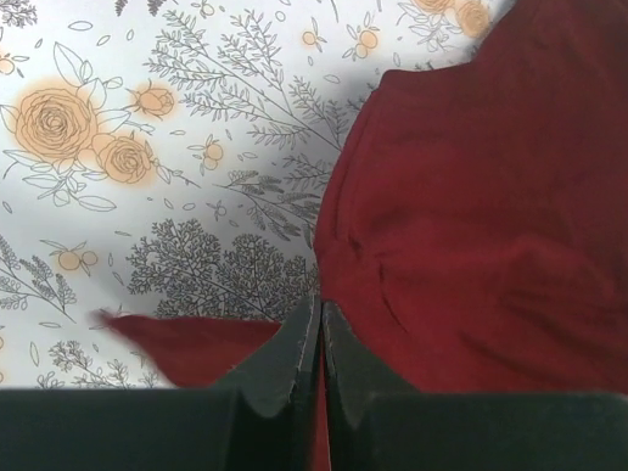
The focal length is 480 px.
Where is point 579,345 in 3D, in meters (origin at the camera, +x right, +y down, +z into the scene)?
(0.210, 0.087, 0.368)

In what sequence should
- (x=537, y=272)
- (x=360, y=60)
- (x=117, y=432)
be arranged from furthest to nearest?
(x=537, y=272), (x=360, y=60), (x=117, y=432)

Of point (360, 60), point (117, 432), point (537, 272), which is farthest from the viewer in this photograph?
point (537, 272)

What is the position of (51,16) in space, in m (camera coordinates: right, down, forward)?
(-0.145, -0.121, 0.269)

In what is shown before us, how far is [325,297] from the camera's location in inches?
12.49

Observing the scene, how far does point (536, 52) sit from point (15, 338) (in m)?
0.401

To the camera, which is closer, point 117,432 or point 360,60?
point 117,432

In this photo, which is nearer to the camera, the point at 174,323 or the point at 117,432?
the point at 117,432

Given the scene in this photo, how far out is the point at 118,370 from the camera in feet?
0.941

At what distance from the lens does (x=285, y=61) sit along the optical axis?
310 millimetres

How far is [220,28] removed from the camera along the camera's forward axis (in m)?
0.297

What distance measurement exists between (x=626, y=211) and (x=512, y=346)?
0.146m

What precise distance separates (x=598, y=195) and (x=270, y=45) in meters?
0.277

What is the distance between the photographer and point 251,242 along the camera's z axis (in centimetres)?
30.8

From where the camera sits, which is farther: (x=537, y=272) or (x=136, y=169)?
(x=537, y=272)

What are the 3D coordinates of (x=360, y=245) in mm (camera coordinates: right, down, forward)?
(31, 7, 314)

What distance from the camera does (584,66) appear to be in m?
0.370

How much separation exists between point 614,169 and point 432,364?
0.217 m

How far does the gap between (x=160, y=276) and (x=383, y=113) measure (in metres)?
0.179

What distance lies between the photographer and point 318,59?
316mm

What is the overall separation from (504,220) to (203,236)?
0.711ft

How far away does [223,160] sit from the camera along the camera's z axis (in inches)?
11.84

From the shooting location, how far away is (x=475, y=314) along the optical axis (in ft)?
1.143
